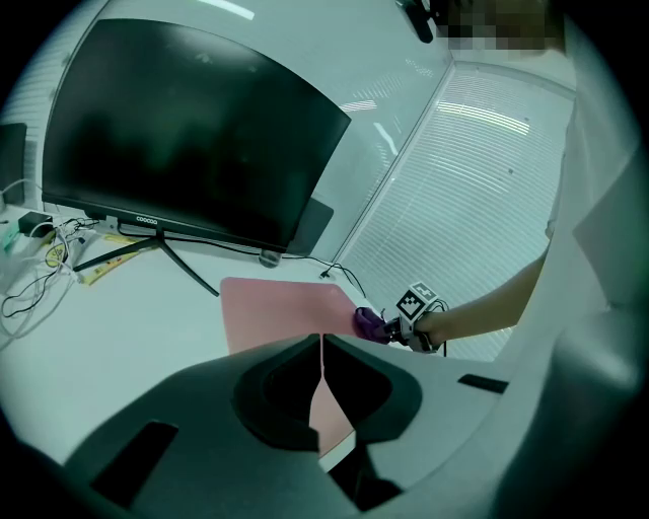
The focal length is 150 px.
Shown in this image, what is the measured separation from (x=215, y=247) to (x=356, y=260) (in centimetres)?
64.8

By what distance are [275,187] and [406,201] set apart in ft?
2.048

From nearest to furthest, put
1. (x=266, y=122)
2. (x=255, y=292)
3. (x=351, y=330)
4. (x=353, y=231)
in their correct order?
(x=266, y=122) < (x=255, y=292) < (x=351, y=330) < (x=353, y=231)

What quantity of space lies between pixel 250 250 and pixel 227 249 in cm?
8.3

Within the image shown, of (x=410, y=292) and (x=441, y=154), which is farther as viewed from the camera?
(x=441, y=154)

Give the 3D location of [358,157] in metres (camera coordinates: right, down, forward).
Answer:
(0.150, -0.432, 0.565)

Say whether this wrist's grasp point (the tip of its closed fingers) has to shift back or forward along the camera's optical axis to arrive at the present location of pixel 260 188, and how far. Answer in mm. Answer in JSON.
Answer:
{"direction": "forward", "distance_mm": 165}

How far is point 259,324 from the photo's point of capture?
291 millimetres

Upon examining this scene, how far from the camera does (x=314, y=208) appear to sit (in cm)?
53.5

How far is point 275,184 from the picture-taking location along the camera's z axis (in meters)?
0.287

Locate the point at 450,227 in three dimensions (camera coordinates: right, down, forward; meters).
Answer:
(0.512, -0.131, 0.502)

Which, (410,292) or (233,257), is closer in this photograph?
(410,292)

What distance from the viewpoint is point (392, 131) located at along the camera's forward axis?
21.76 inches

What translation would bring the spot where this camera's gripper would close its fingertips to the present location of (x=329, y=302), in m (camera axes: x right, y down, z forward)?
(0.013, 0.088, 0.388)

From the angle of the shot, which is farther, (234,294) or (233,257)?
(233,257)

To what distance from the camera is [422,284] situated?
346 millimetres

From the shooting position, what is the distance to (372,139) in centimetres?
53.8

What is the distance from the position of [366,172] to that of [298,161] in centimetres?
47.2

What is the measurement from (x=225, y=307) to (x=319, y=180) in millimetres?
520

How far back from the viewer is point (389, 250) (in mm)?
685

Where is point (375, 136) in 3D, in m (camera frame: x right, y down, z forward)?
(0.228, -0.534, 0.534)

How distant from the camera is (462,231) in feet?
1.529

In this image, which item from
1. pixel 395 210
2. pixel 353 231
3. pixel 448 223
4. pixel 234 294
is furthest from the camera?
pixel 353 231

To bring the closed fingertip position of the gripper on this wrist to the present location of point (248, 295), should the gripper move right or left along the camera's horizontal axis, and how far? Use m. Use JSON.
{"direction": "left", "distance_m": 0.185}

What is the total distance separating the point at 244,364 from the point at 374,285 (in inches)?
28.44

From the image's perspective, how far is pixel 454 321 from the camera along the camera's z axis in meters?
0.247

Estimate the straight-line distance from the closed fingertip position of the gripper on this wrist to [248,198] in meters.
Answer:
0.287
